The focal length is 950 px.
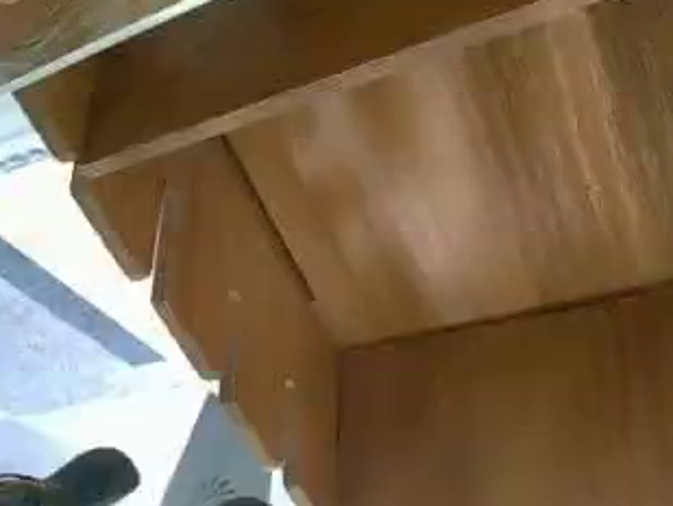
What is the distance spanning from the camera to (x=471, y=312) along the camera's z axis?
21.9cm

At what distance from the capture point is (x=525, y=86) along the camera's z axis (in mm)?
184

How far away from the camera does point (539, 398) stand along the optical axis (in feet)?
0.665

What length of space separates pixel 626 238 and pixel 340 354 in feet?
0.234

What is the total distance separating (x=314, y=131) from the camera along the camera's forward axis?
197mm

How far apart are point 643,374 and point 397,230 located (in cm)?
5.8

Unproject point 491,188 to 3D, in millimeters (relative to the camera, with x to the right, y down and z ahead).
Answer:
(31, -13, 199)

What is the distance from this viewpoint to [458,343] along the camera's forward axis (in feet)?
0.719

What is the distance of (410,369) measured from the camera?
0.724ft

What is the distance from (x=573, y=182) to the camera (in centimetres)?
19.5

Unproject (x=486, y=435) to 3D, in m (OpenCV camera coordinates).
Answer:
(0.031, 0.039, 0.203)

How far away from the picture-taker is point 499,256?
8.19 inches

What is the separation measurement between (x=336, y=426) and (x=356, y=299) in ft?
0.098

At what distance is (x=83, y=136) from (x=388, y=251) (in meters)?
0.080

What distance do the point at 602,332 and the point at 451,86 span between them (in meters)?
0.062

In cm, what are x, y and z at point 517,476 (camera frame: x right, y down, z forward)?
(3.6, 4.6, 19.5)

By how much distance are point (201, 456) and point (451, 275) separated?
128.4 cm

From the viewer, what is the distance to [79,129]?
0.514 feet
